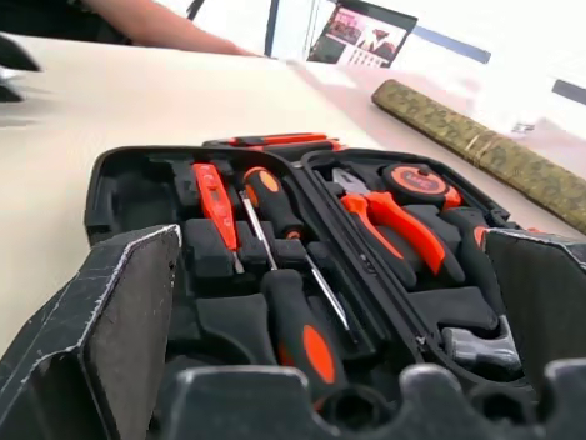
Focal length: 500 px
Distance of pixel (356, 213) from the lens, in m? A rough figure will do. 0.33 m
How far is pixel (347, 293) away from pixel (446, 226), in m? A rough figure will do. 0.11 m
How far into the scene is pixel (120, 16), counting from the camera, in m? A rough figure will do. 0.82 m
